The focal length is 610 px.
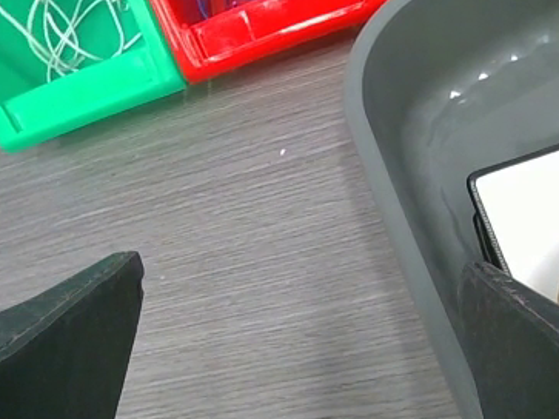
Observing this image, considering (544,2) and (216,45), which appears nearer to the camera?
(544,2)

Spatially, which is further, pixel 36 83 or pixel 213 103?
pixel 36 83

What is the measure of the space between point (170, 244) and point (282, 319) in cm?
7.9

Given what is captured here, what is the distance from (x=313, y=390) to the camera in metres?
0.27

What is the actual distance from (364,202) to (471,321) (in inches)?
6.20

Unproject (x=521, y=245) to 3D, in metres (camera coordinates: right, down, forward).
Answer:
(0.090, 0.013, 0.220)

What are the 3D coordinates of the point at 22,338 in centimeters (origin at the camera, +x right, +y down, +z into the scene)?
(-4.0, 2.0, 9.6)

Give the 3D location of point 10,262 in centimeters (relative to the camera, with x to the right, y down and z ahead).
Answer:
(-15.8, 3.1, 36.0)

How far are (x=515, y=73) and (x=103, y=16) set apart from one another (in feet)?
0.92

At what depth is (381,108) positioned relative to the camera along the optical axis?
0.27 m

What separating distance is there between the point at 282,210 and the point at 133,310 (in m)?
0.17

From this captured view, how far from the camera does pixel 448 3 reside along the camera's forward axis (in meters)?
0.26

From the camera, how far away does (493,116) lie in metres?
0.29

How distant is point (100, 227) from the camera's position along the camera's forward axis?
1.137ft

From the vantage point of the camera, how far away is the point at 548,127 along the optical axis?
274 millimetres

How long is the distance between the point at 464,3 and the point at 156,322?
21.3cm

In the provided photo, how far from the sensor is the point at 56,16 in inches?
16.87

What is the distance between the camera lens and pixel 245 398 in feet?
0.90

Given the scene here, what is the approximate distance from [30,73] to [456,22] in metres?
0.26

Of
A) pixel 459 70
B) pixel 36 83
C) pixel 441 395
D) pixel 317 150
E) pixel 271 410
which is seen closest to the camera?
pixel 441 395

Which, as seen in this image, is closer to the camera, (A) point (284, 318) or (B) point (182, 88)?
(A) point (284, 318)

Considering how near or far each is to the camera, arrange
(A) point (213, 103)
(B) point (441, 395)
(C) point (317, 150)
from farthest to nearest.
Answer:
1. (A) point (213, 103)
2. (C) point (317, 150)
3. (B) point (441, 395)

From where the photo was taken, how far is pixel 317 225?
0.978ft
